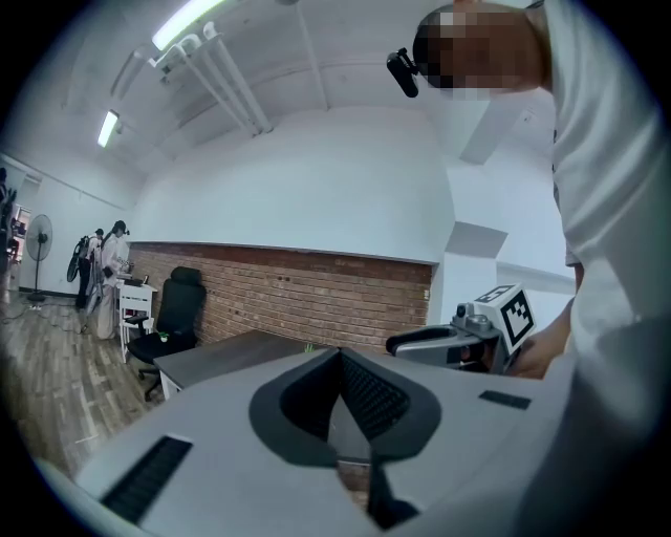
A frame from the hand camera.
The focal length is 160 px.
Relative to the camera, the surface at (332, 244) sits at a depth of 42 in.
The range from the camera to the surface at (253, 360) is 27 in.
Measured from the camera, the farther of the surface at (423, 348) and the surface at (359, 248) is the surface at (359, 248).
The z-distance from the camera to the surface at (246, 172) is 53 in.
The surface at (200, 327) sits 52 in from the camera.
